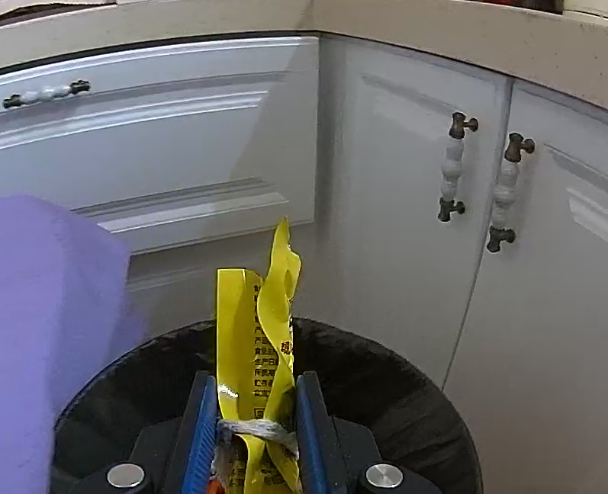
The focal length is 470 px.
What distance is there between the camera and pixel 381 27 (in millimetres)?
523

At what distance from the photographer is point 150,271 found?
784 mm

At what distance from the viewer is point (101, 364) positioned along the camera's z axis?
1.072 feet

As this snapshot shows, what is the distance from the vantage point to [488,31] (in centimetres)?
36.7

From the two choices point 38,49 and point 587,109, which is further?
point 38,49

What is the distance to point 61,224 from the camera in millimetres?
366

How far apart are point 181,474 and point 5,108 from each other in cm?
61.3

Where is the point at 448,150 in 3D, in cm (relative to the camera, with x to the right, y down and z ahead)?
(14.6, -9.7, 45.2)

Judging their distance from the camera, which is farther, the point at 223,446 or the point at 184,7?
the point at 184,7

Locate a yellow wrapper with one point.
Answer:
[266,344]

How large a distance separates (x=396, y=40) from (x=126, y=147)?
0.39 metres

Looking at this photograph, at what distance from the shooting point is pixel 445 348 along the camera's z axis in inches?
22.41

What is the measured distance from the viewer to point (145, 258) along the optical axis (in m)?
0.77

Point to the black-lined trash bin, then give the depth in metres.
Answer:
[402, 389], 0.320 metres

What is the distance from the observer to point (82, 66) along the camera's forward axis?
1.763 feet

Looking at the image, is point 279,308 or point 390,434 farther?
point 390,434

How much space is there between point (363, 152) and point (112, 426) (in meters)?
0.52

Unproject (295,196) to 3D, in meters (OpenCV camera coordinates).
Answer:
(-0.013, -0.083, 0.770)

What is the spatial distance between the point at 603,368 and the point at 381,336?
40.6 cm
